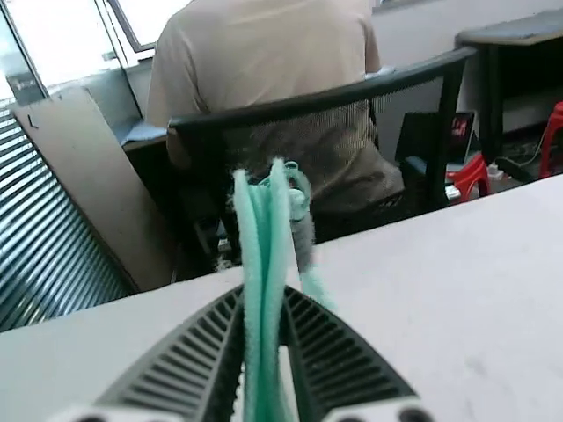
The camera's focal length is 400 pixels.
Operator: Quick one: the spot at (531, 280) or the spot at (560, 62), which is farther out from the camera?
Robot: The spot at (560, 62).
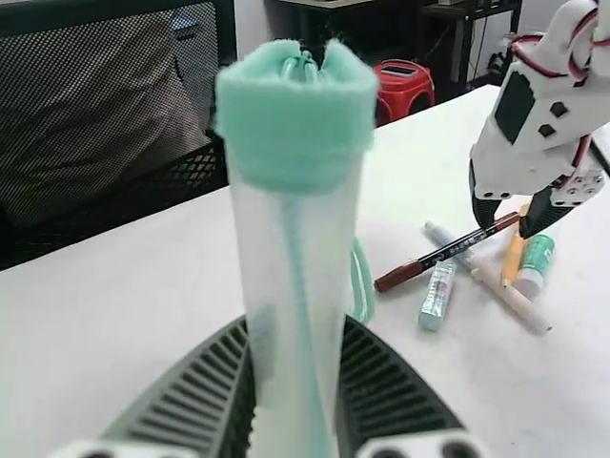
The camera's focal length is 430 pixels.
Operator: Quick one: the spot at (511, 110) or the brown pen at (443, 252), which is farther out from the camera?
Robot: The brown pen at (443, 252).
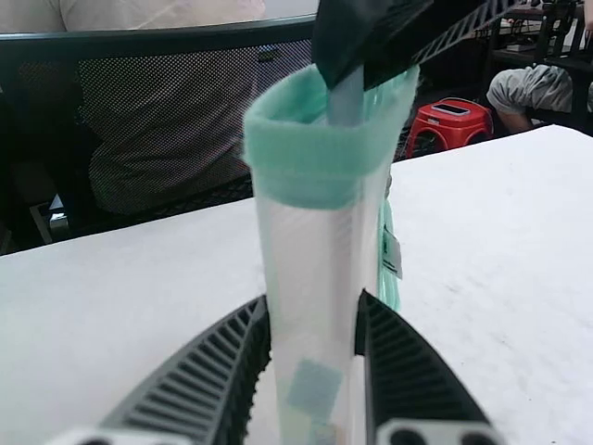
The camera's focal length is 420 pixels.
Operator: Quick one: the spot at (380, 33) or the spot at (479, 122), which is farther out from the camera?
Robot: The spot at (479, 122).
